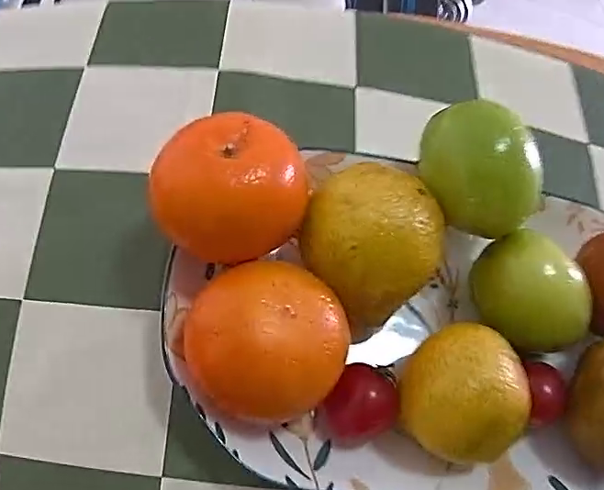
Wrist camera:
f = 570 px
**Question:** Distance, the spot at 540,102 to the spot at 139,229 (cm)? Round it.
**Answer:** 27 centimeters.

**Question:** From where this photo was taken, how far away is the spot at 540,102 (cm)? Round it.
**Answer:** 35 centimeters.

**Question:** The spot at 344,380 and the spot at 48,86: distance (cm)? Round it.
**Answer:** 24 centimeters.

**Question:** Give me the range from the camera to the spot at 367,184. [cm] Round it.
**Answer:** 22 centimeters.

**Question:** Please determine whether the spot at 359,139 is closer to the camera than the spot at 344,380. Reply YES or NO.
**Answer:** NO.

